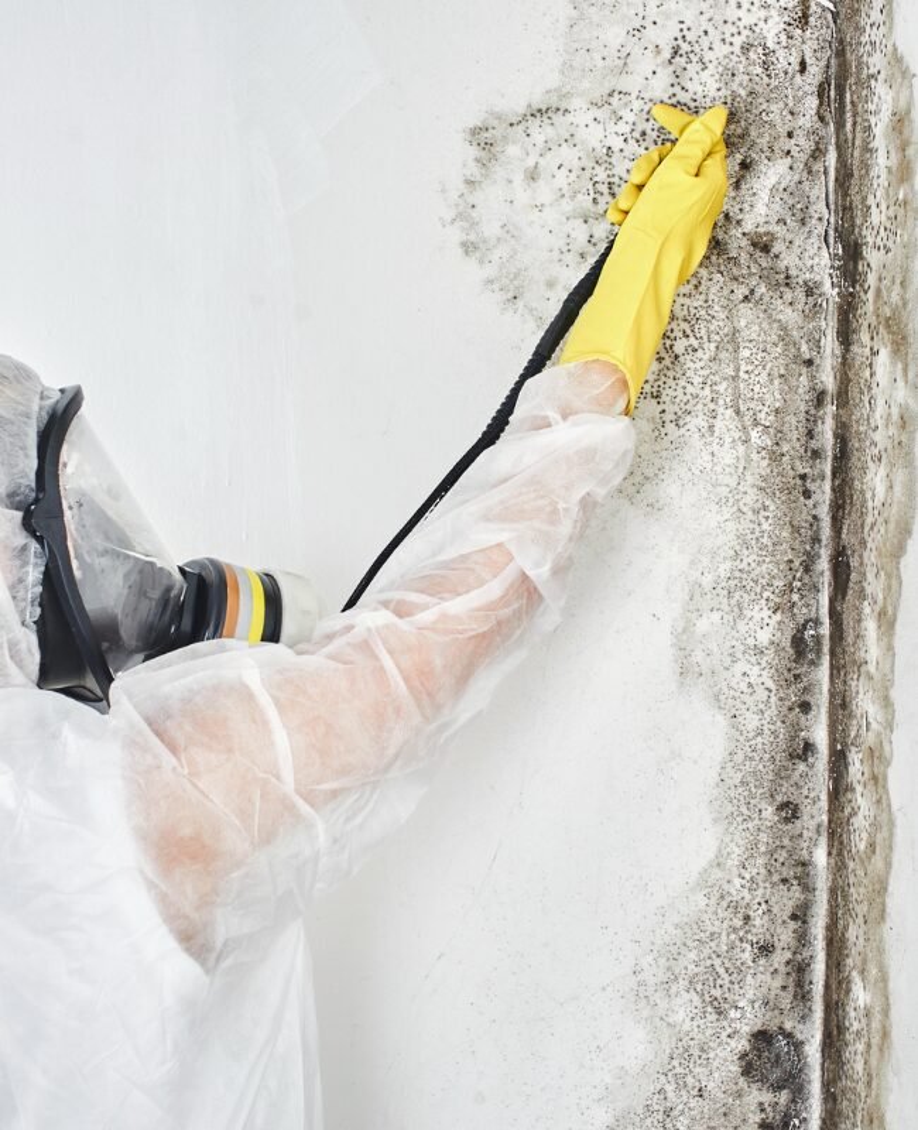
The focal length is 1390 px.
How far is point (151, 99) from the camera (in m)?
1.347
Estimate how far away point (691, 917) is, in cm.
139.1
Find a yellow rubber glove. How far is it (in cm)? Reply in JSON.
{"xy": [654, 243], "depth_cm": 125.4}
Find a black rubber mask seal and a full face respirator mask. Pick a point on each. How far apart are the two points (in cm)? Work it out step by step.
Black rubber mask seal: at (60, 579), depth: about 92.5 cm
Full face respirator mask: at (133, 575), depth: about 97.5 cm
Offset in the image plane: about 3.7 cm
Depth offset = 97.5 - 92.5 = 5.0 cm
Straight-line distance = sqrt(offset in the image plane^2 + depth offset^2) = sqrt(3.7^2 + 5.0^2) = 6.2 cm
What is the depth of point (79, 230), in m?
1.283
